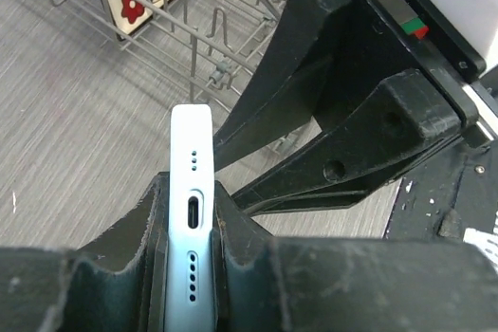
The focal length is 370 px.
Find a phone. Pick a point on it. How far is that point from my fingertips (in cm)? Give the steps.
Where the fingertips would meet: at (187, 185), depth ~ 14.9 cm
Phone: at (190, 310), depth ~ 8.3 cm
Forward = object depth - fingertip depth = 8.3 - 14.9 = -6.6 cm
Right of the fingertips ~ 0.2 cm
Down from the fingertips ~ 2.0 cm
Straight-line distance = sqrt(forward**2 + right**2 + down**2) = sqrt((-6.6)**2 + 0.2**2 + 2.0**2) = 6.9 cm
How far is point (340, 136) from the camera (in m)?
0.134
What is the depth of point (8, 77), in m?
0.466
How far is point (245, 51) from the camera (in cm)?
48.3
